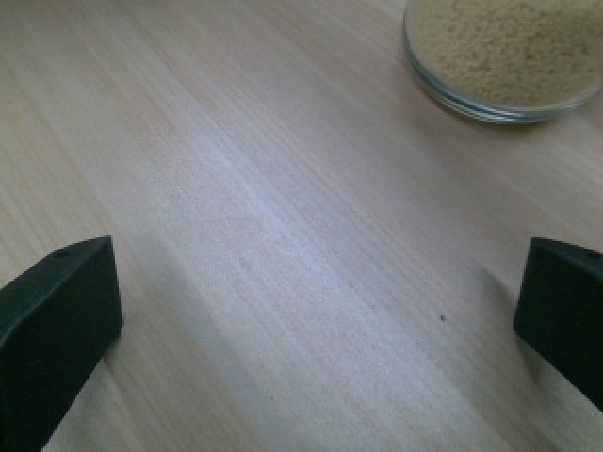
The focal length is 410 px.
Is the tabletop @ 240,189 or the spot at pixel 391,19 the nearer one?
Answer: tabletop @ 240,189
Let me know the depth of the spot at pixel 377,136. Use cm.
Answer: 16.6
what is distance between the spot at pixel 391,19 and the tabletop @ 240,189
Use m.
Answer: 0.117
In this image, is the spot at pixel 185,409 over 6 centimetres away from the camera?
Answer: yes
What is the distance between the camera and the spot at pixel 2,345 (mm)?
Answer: 60
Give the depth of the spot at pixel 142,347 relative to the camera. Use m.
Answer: 0.124
